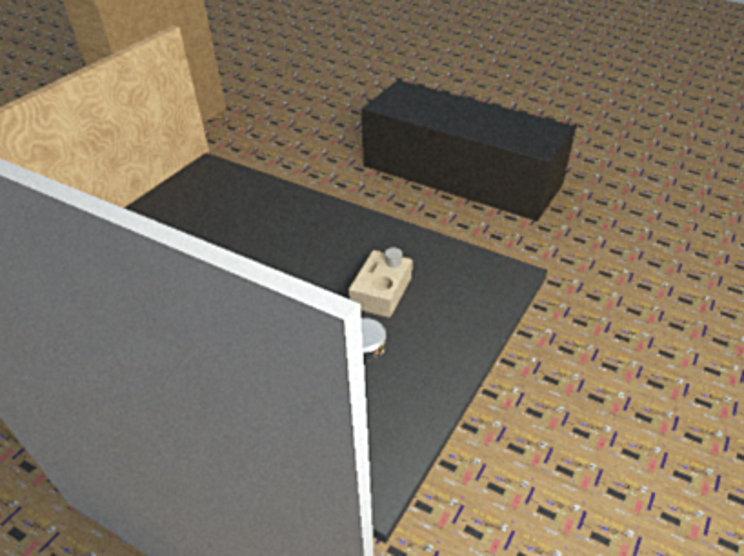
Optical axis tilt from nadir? About 48°
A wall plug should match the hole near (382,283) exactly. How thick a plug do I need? About 4 centimetres
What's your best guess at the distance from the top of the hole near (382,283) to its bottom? About 3 centimetres
